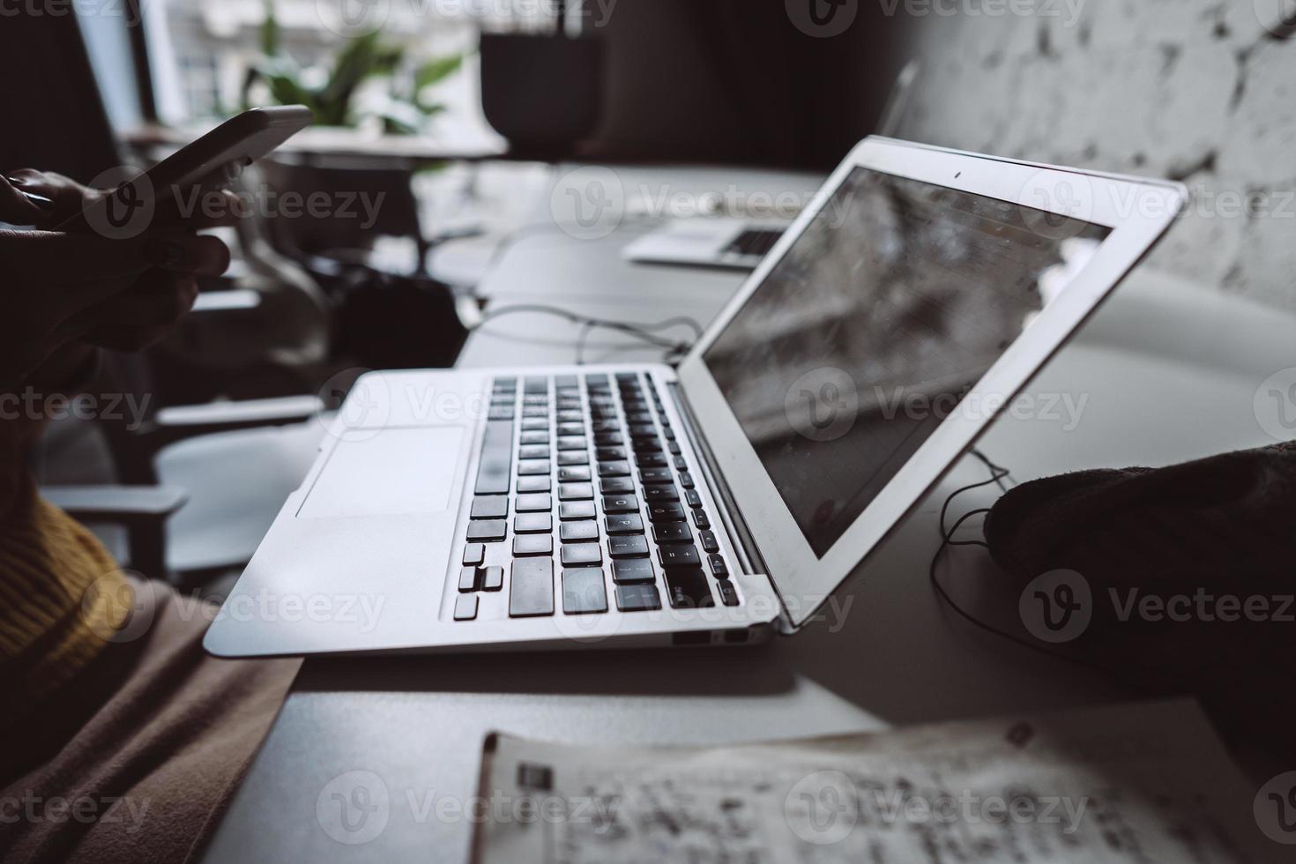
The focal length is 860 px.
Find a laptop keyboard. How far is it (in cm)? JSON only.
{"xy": [587, 504], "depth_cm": 34.3}
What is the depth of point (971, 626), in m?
0.31
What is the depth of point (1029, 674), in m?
0.29
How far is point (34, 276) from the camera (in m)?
0.37
